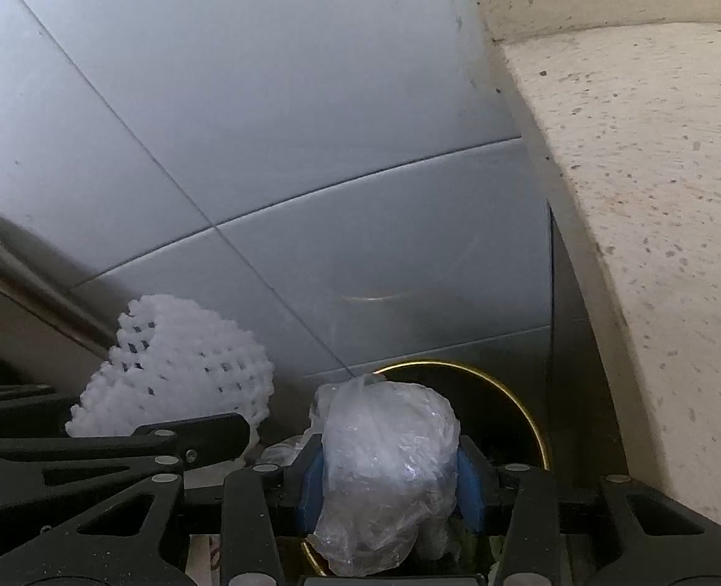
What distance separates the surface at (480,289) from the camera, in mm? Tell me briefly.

The camera is separated from the surface at (480,289) by 381 millimetres.

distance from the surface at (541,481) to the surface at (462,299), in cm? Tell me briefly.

The distance from the surface at (541,481) to the surface at (462,299) is 31.2 centimetres.

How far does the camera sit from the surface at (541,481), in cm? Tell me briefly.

Seen from the camera, the surface at (541,481) lies at a depth of 8.6 centimetres.

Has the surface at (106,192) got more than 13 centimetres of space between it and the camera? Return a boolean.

True

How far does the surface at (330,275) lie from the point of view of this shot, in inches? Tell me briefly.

Looking through the camera, the surface at (330,275) is about 14.2 inches away.

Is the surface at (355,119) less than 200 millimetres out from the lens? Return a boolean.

False

